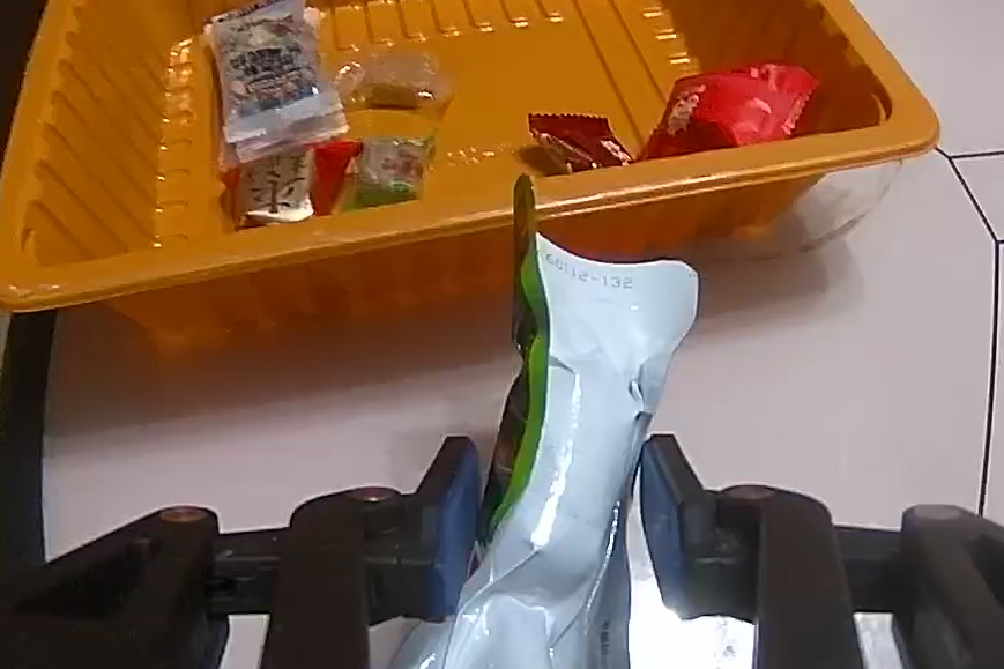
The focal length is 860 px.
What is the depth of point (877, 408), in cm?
25.6
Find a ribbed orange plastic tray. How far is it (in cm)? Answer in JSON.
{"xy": [460, 230], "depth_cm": 21.1}
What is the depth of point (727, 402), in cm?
25.6
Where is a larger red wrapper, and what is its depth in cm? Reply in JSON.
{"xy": [731, 105], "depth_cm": 27.0}
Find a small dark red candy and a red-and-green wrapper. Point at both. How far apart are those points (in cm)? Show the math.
Small dark red candy: pixel (581, 143), depth ~ 30.0 cm
Red-and-green wrapper: pixel (386, 173), depth ~ 28.2 cm
Gap across the image ~ 6.6 cm
Depth gap = 30.0 - 28.2 = 1.8 cm
Total distance = sqrt(gap across the image**2 + depth gap**2) = sqrt(6.6**2 + 1.8**2) = 6.8 cm
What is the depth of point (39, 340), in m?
0.256
